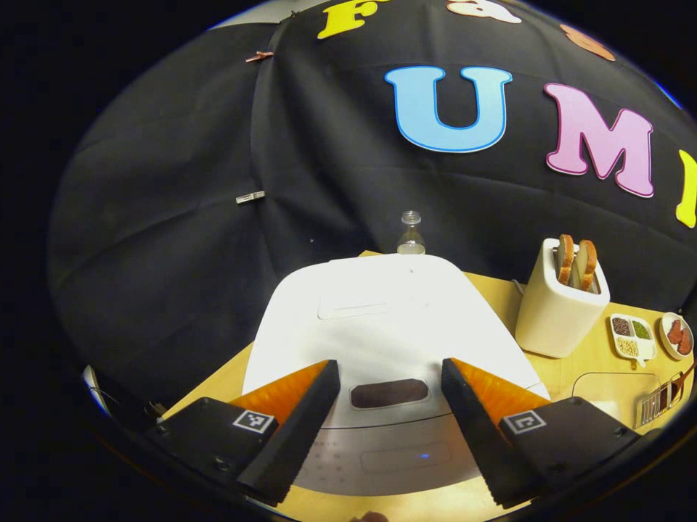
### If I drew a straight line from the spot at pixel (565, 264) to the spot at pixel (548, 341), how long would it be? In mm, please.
145 millimetres

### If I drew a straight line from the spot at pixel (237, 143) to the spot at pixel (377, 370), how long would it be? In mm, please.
803 millimetres

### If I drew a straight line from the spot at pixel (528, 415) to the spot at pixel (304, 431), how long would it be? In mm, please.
102 millimetres

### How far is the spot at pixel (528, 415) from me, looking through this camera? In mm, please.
52 millimetres

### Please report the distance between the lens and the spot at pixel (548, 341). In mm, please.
244 millimetres

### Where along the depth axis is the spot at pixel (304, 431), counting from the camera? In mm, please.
81 millimetres

